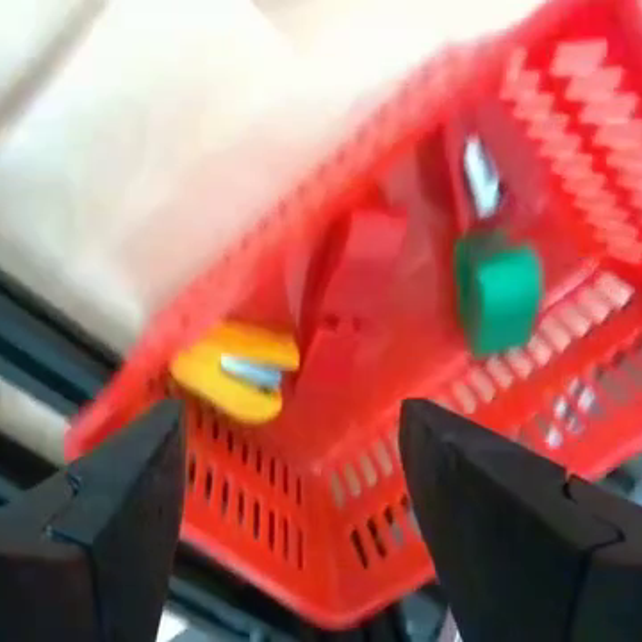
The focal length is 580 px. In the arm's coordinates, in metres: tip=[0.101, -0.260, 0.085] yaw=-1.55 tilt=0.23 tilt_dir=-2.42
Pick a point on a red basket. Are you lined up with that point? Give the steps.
Red basket: at (592, 161)
Spot straight below the gripper: (233, 258)
Error right in the image ~ 0.091 m
Error up in the image ~ 0.033 m
Image right, in the arm's axes = (cos(yaw), sin(yaw)) = (cos(-1.55), sin(-1.55)) = (0.021, -1.000)
Image up, in the arm's axes = (-sin(yaw), cos(yaw)) = (1.000, 0.021)
Move = error right * image right + error up * image up = 0.091 * (0.021, -1.000) + 0.033 * (1.000, 0.021) = (0.035, -0.090) m
New position = tip + move = (0.101, -0.260) + (0.035, -0.090) = (0.136, -0.350) m
Length of the move = sqrt(0.035**2 + (-0.090)**2) = 0.097 m
Lined up (within 0.02 m)? 0.097 >= 0.02, so no
